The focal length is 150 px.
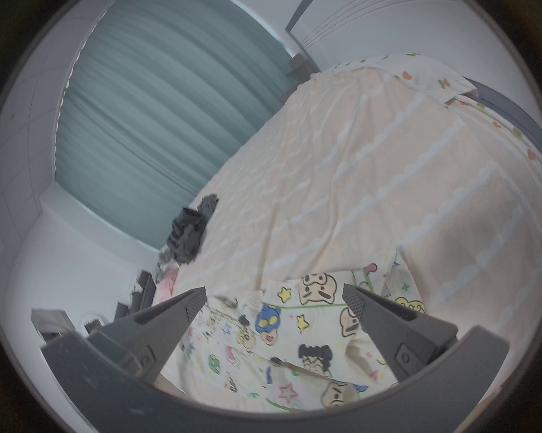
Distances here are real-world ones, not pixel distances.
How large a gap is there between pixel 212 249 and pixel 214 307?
237 mm

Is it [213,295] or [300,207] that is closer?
[300,207]

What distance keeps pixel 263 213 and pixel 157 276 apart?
0.73 metres

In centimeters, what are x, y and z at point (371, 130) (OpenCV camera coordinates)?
(17.5, -14.9, 19.8)

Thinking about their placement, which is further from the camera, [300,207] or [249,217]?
[249,217]

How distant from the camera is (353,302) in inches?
3.03

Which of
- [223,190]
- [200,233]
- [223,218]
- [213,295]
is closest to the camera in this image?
[213,295]

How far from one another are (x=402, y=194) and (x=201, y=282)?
1.846 feet

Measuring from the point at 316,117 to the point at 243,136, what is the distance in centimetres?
124.0

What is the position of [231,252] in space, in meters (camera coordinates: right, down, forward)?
(-0.110, 0.101, 0.402)

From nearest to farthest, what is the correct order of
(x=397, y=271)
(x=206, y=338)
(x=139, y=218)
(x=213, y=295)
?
(x=397, y=271) → (x=206, y=338) → (x=213, y=295) → (x=139, y=218)

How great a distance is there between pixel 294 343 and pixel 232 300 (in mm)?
196

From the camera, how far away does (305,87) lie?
457 millimetres

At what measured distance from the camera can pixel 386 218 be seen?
6.41 inches

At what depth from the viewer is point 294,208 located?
310 mm

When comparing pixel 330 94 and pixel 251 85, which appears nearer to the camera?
pixel 330 94

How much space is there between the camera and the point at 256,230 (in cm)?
36.6

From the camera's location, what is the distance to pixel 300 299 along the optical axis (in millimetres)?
166

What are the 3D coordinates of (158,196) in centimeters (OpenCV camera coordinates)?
(-145.6, -26.6, 160.4)

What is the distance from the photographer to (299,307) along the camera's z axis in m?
0.17

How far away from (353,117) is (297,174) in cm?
18.2

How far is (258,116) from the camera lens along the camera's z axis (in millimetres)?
1236

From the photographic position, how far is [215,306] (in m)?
0.30
